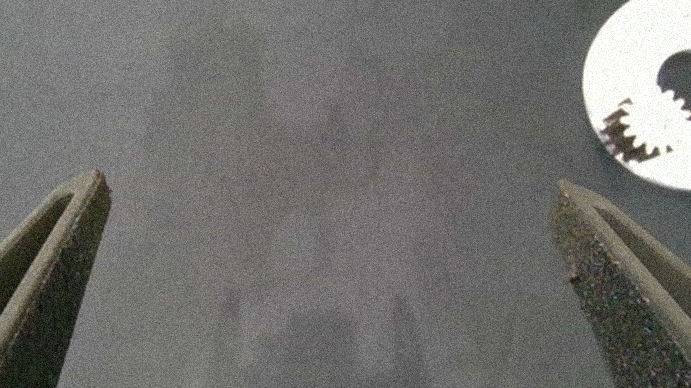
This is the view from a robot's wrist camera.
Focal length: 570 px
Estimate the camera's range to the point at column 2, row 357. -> about 71 millimeters
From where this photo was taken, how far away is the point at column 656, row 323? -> about 92 millimeters
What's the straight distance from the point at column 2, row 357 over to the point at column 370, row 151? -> about 325 millimeters
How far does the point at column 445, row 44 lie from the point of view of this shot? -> about 402 millimeters
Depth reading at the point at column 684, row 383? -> about 86 millimeters
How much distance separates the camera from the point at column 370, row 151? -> about 386 millimeters
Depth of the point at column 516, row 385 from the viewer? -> about 368 millimeters
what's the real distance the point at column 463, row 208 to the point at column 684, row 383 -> about 301 millimeters
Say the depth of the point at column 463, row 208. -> about 385 millimeters
